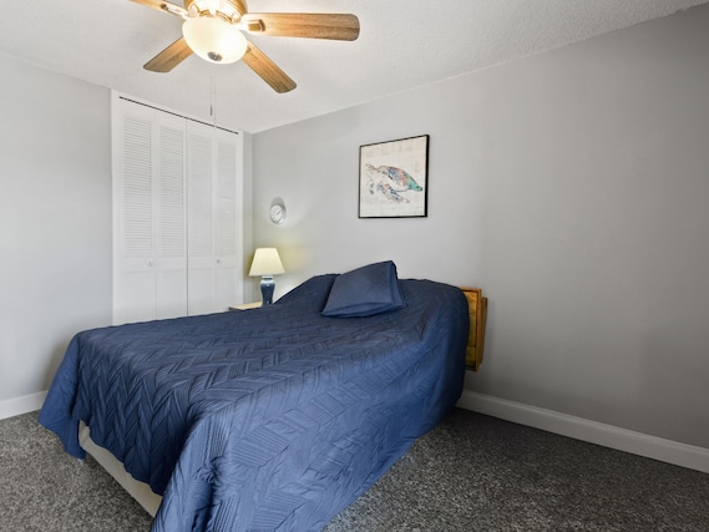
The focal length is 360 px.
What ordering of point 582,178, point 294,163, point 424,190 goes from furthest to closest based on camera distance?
point 294,163 > point 424,190 > point 582,178

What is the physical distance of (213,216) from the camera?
363 cm

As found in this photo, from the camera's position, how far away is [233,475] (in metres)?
1.04

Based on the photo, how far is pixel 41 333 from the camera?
2529 millimetres

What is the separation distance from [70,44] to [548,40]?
2950 millimetres

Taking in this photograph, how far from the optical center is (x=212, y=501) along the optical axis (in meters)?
1.02

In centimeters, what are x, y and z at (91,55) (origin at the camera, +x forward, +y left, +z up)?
(236, 174, 139)

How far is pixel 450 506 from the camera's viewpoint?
1.62 m

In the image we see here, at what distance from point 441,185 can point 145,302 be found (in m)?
2.67

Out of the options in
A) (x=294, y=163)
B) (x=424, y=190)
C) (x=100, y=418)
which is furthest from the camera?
(x=294, y=163)

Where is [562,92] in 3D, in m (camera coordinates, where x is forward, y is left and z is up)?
(2.30, -1.28, 1.07)

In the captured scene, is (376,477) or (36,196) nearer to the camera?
(376,477)

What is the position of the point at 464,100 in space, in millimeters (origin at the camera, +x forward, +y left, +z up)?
(2647, -782, 1190)

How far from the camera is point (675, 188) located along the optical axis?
201 centimetres

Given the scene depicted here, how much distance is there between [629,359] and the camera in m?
2.13

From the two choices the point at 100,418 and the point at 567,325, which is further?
the point at 567,325

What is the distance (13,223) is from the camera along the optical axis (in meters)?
2.39

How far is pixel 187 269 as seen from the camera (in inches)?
135

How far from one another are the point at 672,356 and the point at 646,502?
78cm

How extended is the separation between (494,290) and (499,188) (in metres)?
0.70

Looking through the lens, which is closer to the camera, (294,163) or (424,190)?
(424,190)

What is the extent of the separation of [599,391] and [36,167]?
396cm

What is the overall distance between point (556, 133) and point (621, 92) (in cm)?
36
